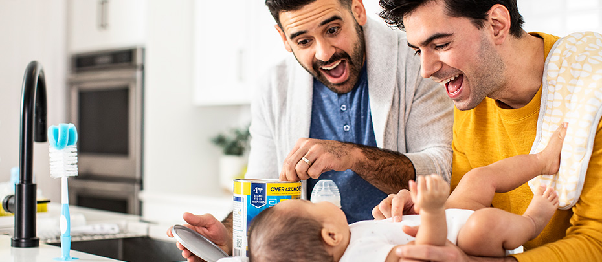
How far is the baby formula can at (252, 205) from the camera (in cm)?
92.3
